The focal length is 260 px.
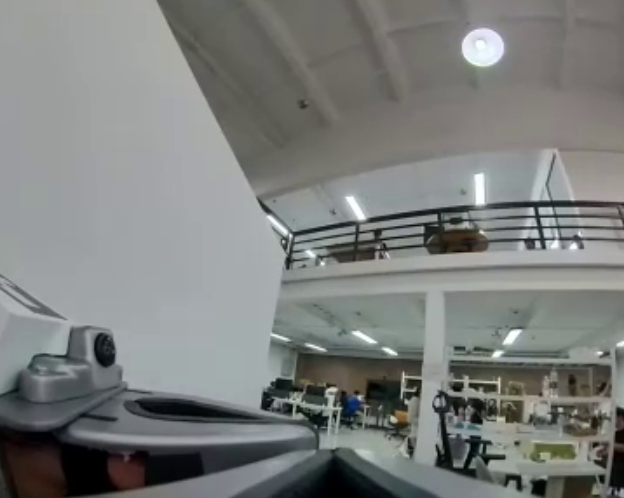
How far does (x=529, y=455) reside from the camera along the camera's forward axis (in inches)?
83.22

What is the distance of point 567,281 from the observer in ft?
6.942

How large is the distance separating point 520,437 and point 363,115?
18.413 feet

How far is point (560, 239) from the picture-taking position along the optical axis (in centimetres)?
255.2

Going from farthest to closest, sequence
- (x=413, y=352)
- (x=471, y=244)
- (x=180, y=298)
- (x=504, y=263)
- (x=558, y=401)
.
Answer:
1. (x=413, y=352)
2. (x=471, y=244)
3. (x=504, y=263)
4. (x=558, y=401)
5. (x=180, y=298)

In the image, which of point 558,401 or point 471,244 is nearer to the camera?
point 558,401

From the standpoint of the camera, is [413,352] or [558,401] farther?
[413,352]

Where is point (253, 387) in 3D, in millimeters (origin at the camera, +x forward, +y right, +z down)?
(1425, -371, 821)

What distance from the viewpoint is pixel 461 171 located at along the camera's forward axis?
16.426 feet

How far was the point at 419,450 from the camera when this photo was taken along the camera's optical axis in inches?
80.46

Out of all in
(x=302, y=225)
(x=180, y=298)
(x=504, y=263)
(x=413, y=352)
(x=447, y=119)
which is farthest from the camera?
(x=302, y=225)

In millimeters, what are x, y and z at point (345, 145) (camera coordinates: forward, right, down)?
(4945, 604, -1949)

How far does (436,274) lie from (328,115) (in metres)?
3.896

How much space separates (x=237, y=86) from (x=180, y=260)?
5.061 metres

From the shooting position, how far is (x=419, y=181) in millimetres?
5569

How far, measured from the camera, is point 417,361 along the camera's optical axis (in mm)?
5693

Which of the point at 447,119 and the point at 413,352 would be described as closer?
the point at 447,119

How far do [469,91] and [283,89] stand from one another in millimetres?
3310

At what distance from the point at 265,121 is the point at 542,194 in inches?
221.55

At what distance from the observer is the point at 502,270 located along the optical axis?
253.3cm

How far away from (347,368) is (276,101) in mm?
6124

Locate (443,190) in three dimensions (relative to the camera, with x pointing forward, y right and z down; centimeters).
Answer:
(553.2, 284.6, -139.2)

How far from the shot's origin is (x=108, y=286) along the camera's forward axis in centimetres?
82.7
